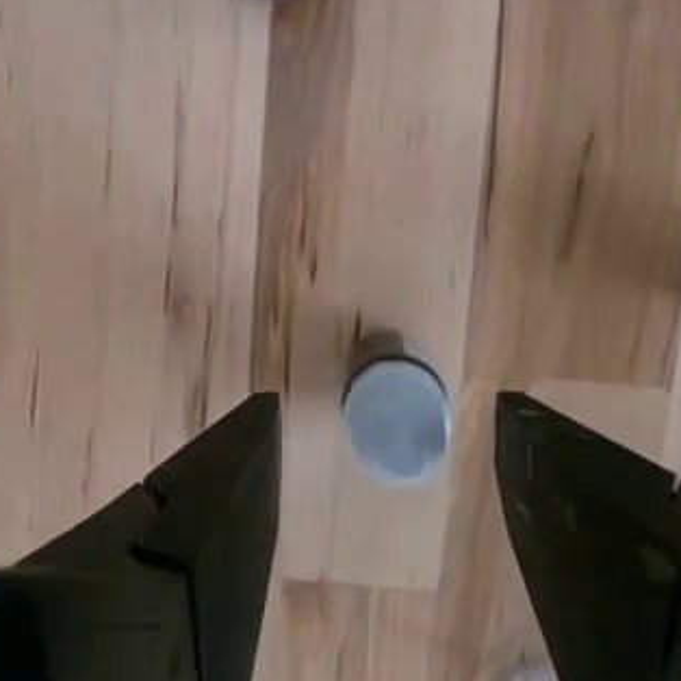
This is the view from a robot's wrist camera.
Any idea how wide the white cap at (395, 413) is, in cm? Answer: 1.7
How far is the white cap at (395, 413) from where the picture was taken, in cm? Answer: 11.8
